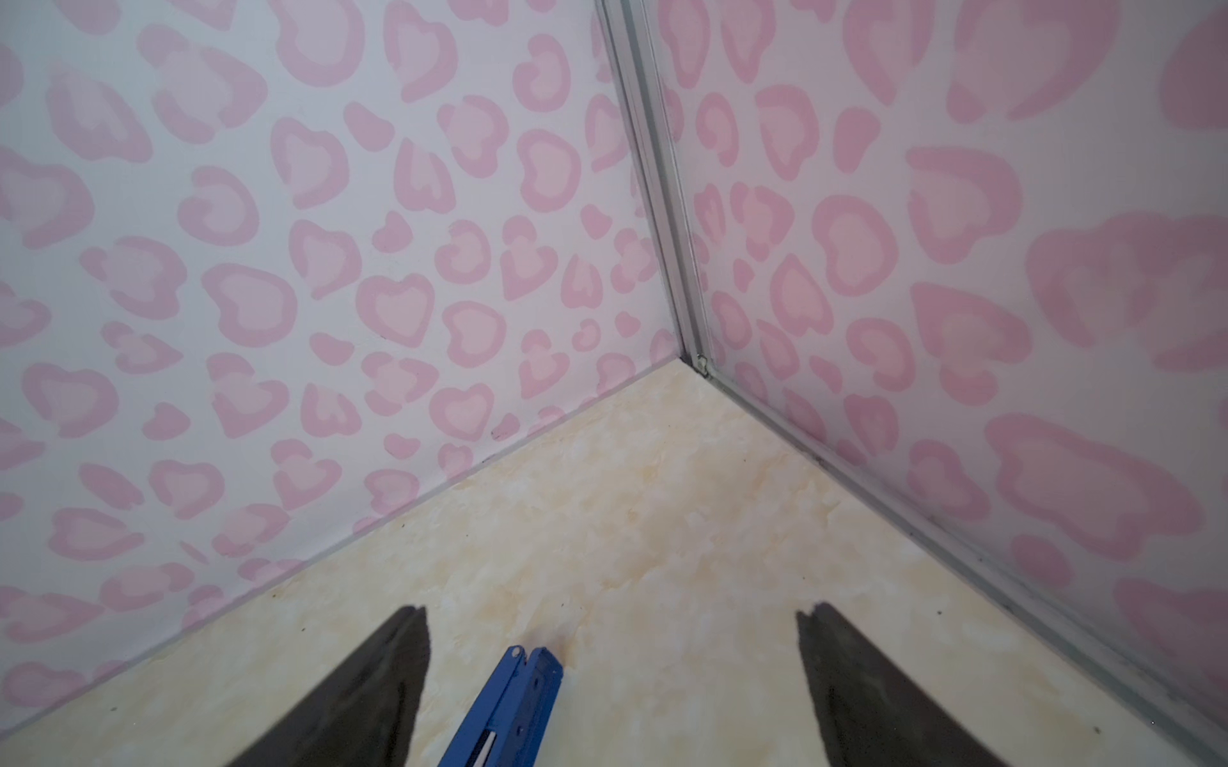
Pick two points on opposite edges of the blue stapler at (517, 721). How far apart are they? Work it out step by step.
Physical size ≈ 4.7 cm
Edge pixels: (476, 699), (542, 734)
Size in the image = √((542 − 476)² + (734 − 699)²) = 75 px
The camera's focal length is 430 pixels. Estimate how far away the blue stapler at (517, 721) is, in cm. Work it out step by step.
Distance = focal length × physical size ÷ size in the image = 430 × 4.7 ÷ 75 = 26.9 cm
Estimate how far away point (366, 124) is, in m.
0.376
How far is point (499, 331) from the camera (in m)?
0.489
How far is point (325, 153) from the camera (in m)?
0.373
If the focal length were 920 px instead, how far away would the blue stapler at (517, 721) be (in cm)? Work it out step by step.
Distance = focal length × physical size ÷ size in the image = 920 × 4.7 ÷ 75 = 57.7 cm
